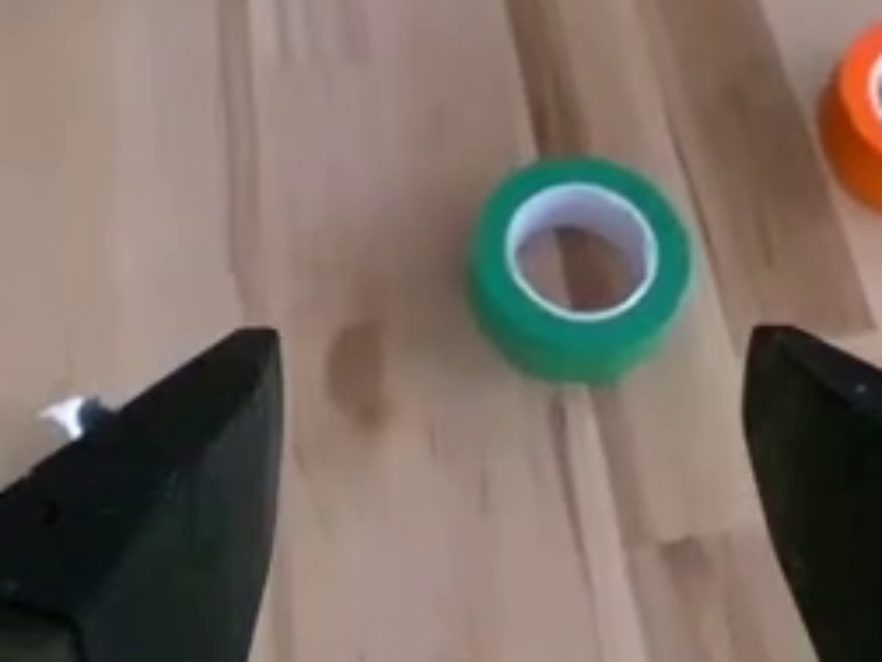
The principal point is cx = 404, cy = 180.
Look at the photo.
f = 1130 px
Relative to the camera, what is the 3D location of the green roll? Give three values in centimeters along the axes x right, y down, z forward. -> [4.8, 0.5, 33.2]
